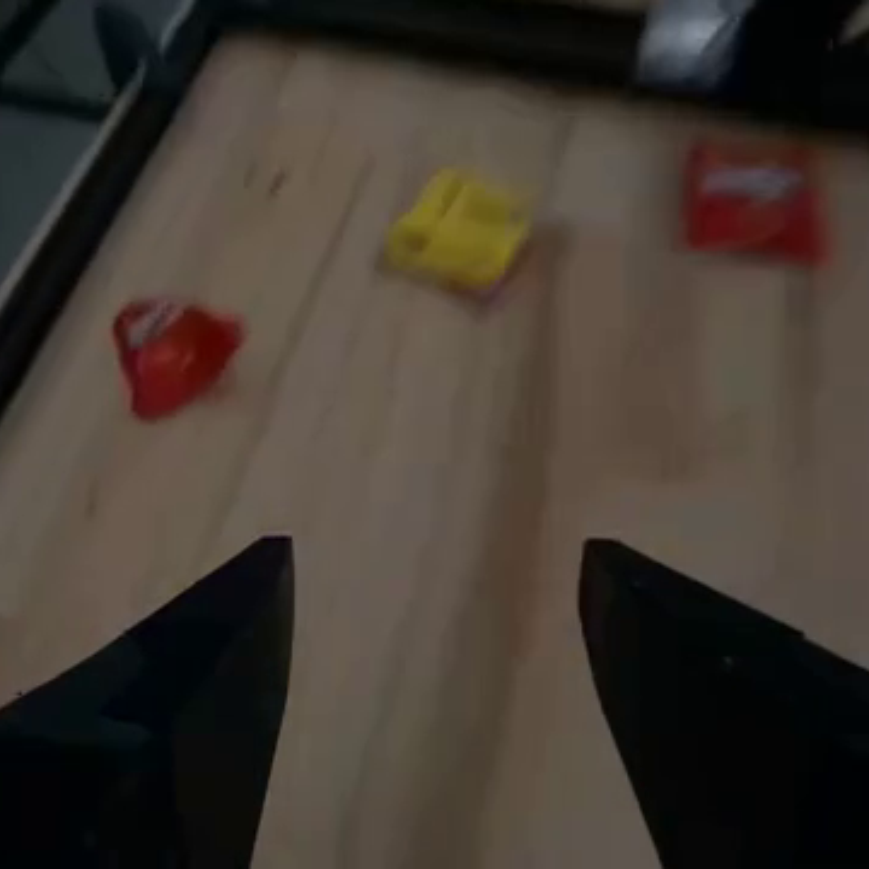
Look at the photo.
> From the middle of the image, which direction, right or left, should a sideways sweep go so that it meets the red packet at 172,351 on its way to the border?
left
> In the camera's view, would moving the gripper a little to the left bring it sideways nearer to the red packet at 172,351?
yes
